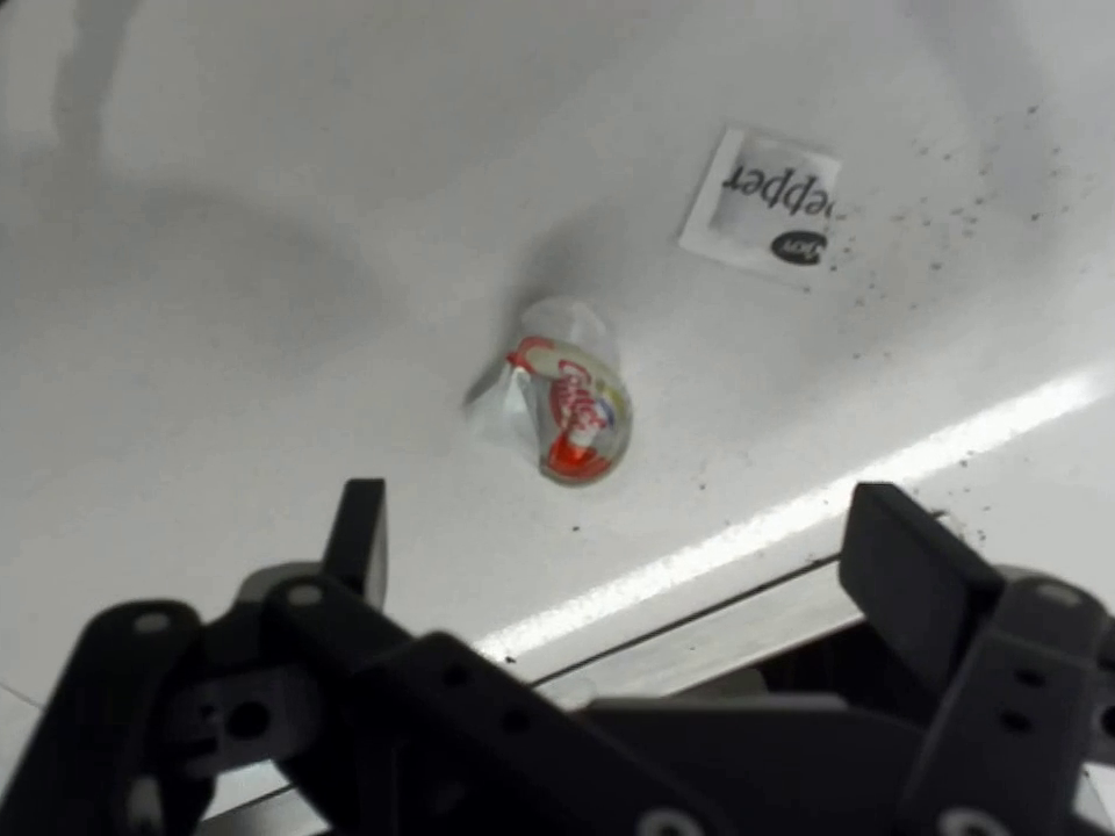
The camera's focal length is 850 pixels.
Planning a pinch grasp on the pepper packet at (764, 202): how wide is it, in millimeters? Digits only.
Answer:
28
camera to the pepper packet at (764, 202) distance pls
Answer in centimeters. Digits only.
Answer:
17.5
